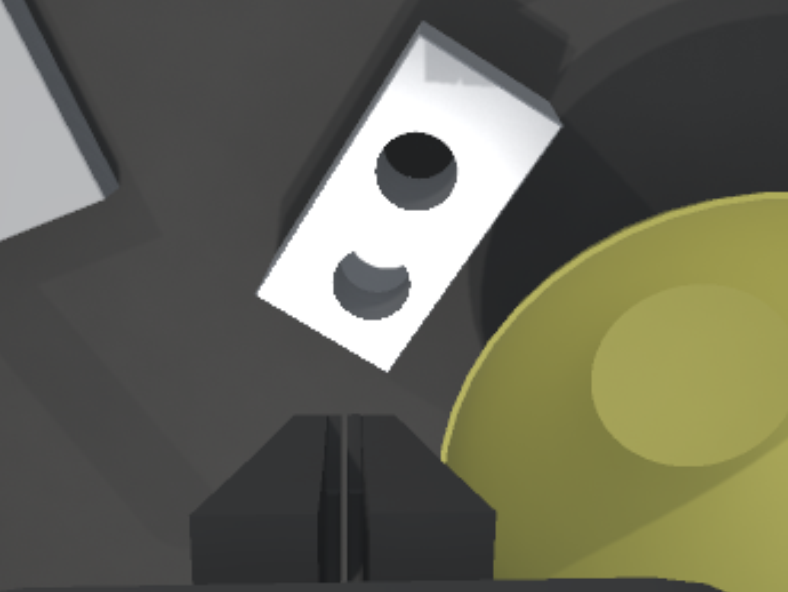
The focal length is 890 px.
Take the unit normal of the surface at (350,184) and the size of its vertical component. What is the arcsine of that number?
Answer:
90 degrees
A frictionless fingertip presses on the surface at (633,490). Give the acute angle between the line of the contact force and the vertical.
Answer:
44 degrees
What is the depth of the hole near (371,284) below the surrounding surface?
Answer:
0.019 metres
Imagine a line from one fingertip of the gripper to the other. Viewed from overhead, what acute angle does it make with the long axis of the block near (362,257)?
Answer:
59 degrees
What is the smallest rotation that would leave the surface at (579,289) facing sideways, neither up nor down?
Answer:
39 degrees
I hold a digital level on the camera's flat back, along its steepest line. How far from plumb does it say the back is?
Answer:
66 degrees
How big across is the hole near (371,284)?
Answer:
0.021 metres
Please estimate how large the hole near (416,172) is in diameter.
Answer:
0.021 metres
